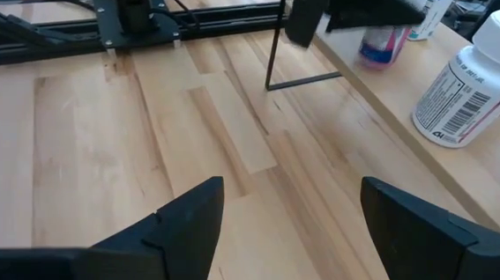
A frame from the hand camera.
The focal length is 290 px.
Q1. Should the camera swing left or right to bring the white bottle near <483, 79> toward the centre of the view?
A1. Right

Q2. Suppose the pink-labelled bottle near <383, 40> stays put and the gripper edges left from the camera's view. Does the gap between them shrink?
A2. No

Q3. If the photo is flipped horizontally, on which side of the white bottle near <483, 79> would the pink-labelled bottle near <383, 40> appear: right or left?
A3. Right

